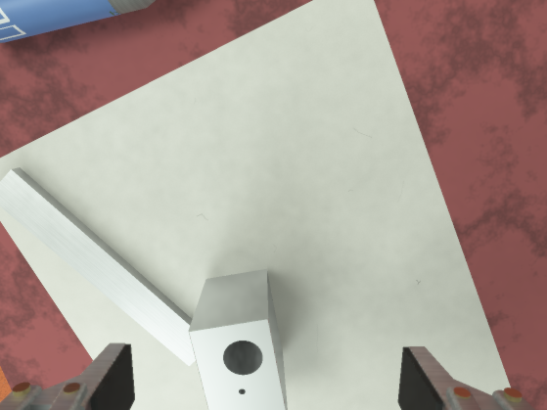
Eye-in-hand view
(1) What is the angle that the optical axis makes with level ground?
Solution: 76 degrees
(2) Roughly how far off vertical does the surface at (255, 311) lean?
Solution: 0 degrees
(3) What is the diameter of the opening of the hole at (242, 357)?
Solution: 2.3 cm
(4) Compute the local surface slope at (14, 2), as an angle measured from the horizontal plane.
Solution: 36 degrees
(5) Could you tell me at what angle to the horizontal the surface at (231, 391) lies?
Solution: 0 degrees
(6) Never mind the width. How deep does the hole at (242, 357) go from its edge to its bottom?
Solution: 3.2 cm
